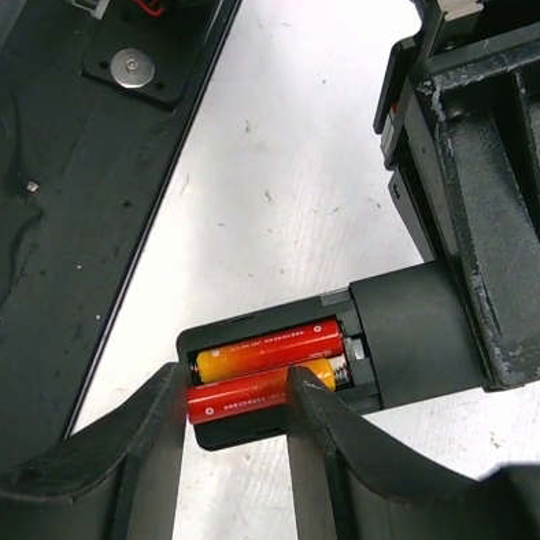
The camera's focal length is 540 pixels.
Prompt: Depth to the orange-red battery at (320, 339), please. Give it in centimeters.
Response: 15.3

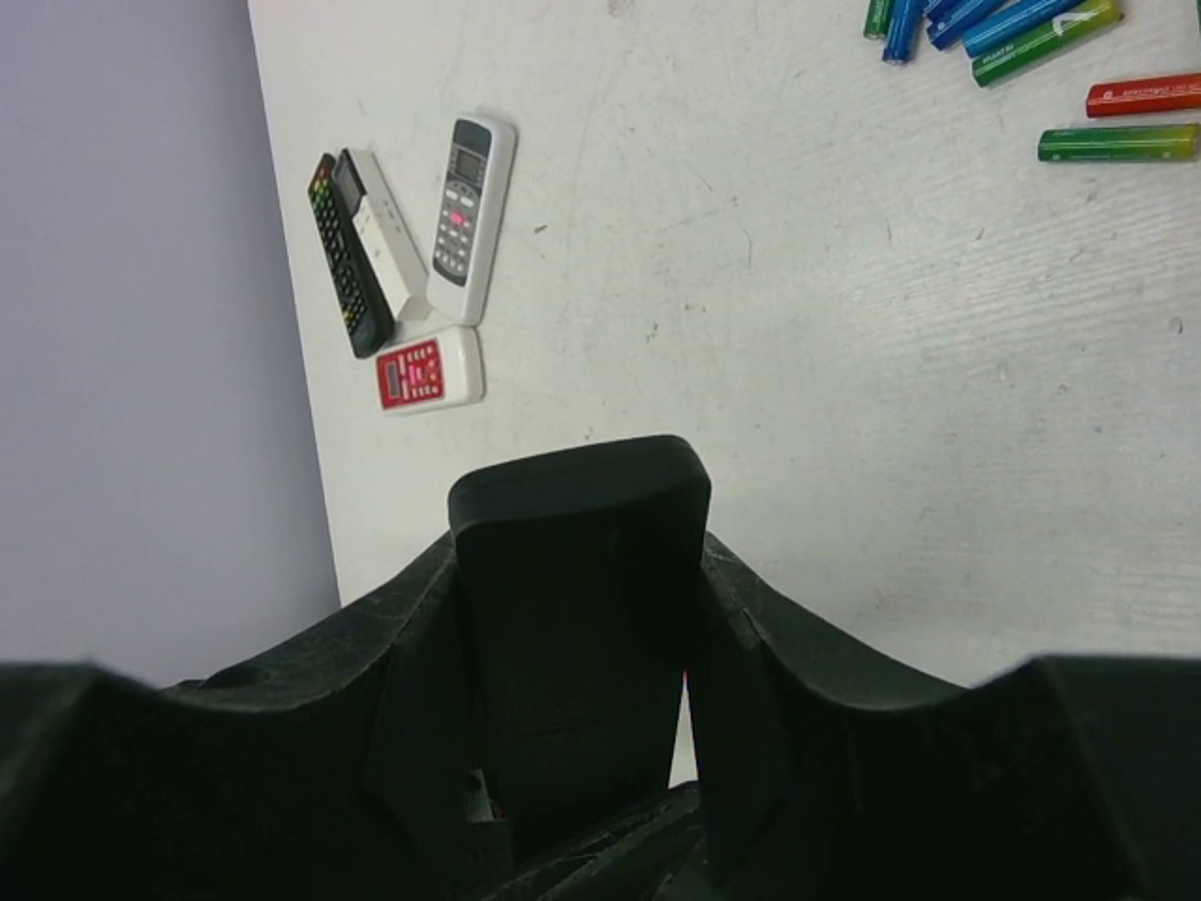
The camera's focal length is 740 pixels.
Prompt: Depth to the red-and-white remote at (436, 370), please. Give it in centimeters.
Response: 53.1

